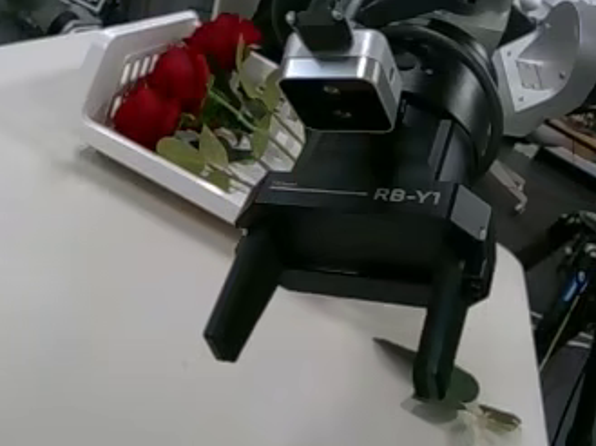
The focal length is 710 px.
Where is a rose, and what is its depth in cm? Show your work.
Position in the image: (220, 42)
Endpoints: (206, 22), (236, 51)
Span in pixels = √((236 − 206)² + (51 − 22)²) = 42 px
Actual span ≈ 5.2 cm
Depth = focal length × actual span ÷ span in pixels = 710 × 5.2 ÷ 42 = 87.9 cm
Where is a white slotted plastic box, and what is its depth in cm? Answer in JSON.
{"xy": [111, 62], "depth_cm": 72.0}
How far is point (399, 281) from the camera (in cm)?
32.4
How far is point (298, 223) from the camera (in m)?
0.319
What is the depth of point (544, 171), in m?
5.357
